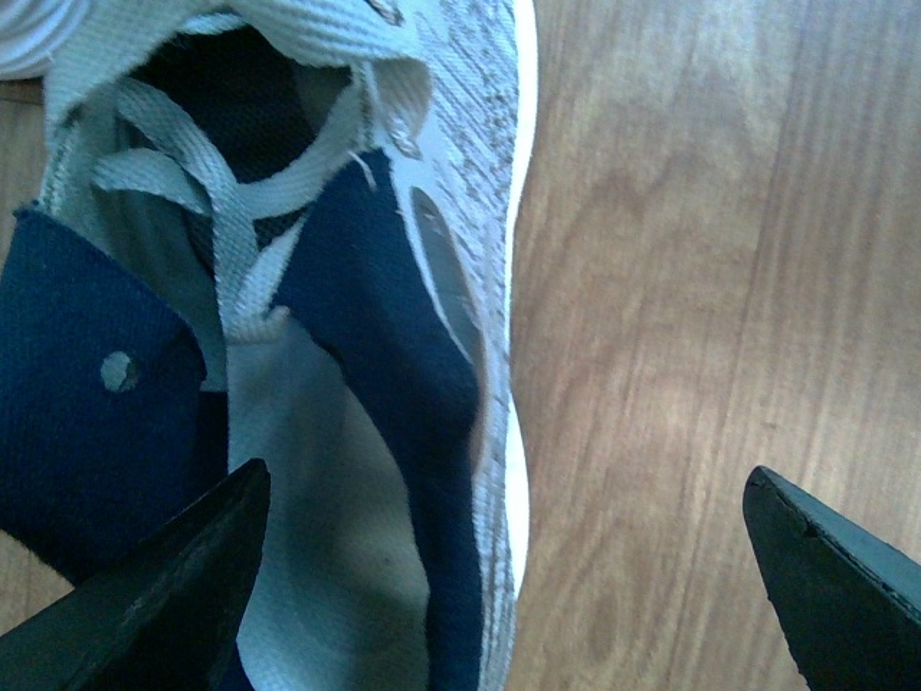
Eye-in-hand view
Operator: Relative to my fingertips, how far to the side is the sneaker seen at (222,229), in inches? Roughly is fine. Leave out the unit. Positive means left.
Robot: 2
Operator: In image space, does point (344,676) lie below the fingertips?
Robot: yes
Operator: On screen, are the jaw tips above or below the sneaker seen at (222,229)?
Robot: below
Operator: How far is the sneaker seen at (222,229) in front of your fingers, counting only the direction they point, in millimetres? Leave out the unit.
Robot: 17
